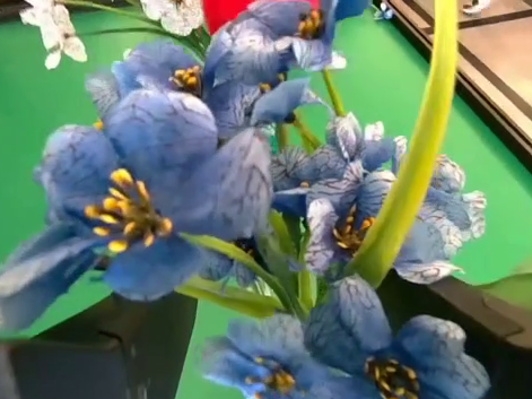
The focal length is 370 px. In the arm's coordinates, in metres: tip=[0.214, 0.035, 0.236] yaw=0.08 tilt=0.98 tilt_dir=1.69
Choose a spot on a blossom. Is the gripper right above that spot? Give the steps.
Blossom: at (415, 366)
Where the gripper would land: (281, 392)
Error right in the image: about 0.021 m
Error up in the image: about -0.034 m (as if seen from straight overhead; perspective puts the point's pixel above the landing spot)
Image right, in the arm's axes = (cos(yaw), sin(yaw)) = (cos(0.08), sin(0.08)) = (0.997, 0.080)
Image up, in the arm's axes = (-sin(yaw), cos(yaw)) = (-0.080, 0.997)
Move = error right * image right + error up * image up = 0.021 * (0.997, 0.080) + (-0.034) * (-0.080, 0.997) = (0.024, -0.032) m
New position = tip + move = (0.214, 0.035) + (0.024, -0.032) = (0.238, 0.003) m
Distance to move = sqrt(0.024^2 + (-0.032)^2) = 0.040 m
Lined up (within 0.02 m)? 0.040 >= 0.02, so no
